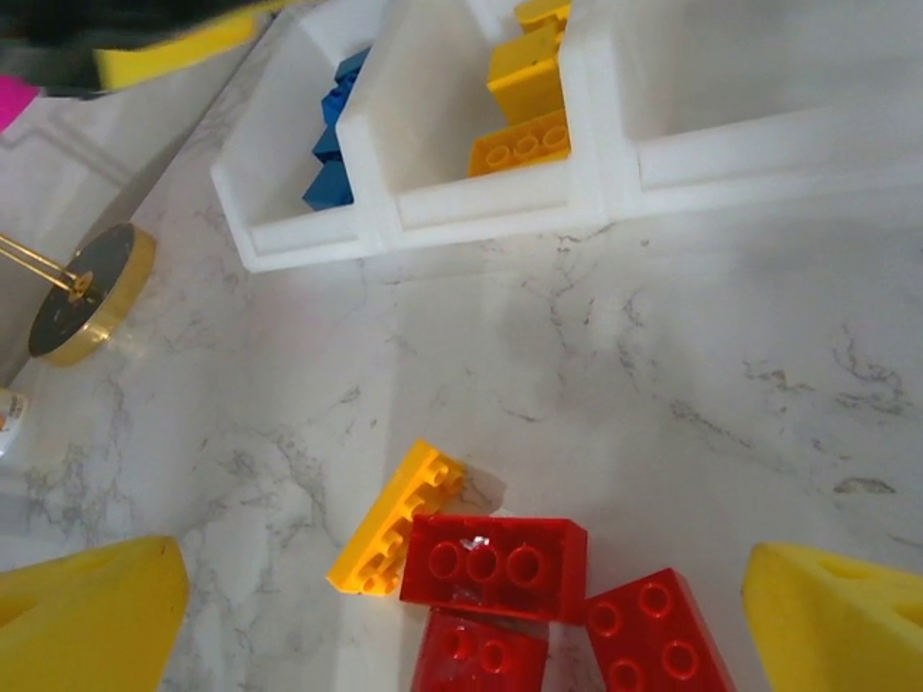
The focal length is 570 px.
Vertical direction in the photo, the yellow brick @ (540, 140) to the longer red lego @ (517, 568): down.
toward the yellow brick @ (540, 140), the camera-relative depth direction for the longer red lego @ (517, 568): farther
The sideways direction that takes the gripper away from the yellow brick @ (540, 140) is left.
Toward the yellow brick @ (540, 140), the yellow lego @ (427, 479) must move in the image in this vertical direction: up.
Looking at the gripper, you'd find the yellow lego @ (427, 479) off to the left in this shot.
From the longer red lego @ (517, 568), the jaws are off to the left as seen in the photo.
